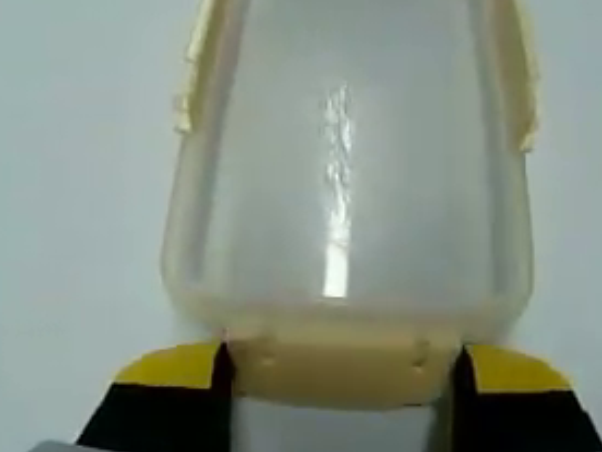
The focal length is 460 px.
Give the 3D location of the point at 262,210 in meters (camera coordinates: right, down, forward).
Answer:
(-0.012, -0.004, 0.141)

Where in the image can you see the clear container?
[352,129]

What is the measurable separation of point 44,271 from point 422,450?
0.133m

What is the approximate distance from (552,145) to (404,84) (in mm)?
58

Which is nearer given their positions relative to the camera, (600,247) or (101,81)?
(600,247)

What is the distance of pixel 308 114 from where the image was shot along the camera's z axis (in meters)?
0.147

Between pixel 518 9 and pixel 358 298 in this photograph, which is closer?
pixel 358 298

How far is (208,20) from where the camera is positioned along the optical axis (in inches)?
5.93

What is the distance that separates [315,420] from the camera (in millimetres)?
127

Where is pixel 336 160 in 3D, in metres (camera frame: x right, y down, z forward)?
(0.011, -0.020, 0.142)

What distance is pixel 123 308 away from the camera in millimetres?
140

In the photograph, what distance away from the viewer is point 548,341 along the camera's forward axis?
0.127 meters

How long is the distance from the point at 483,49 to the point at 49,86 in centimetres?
17.3

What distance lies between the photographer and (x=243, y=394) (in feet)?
0.415

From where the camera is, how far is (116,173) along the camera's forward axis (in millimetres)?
152

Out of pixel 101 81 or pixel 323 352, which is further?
pixel 101 81

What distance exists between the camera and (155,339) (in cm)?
13.6

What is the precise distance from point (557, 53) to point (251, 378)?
15.9cm
